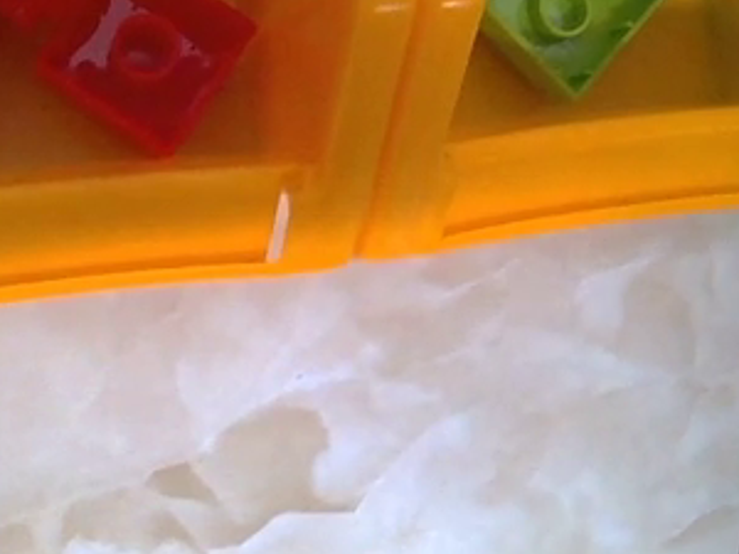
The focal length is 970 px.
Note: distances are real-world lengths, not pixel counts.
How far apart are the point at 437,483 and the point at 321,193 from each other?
8.8cm

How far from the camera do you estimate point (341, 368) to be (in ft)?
0.732

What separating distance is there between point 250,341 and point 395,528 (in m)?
0.054

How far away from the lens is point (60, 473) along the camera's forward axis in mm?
203

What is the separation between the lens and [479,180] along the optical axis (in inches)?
7.36

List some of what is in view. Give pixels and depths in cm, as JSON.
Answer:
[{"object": "orange bin", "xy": [644, 168], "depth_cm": 20.1}]

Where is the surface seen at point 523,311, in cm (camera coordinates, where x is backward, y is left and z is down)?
(-23.8, -3.6, 0.8)

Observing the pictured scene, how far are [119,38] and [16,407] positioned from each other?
0.080 metres

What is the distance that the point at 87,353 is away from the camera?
204 mm

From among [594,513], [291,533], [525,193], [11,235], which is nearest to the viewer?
[11,235]

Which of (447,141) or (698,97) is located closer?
(447,141)

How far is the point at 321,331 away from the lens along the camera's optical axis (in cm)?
22.1

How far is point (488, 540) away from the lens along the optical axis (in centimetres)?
23.6

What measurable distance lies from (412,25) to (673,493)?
0.153m

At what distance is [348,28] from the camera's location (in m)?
0.146

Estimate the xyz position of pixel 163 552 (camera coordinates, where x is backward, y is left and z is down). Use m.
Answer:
(-0.211, 0.044, 0.059)

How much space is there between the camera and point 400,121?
16.4 cm

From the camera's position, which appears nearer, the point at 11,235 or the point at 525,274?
the point at 11,235
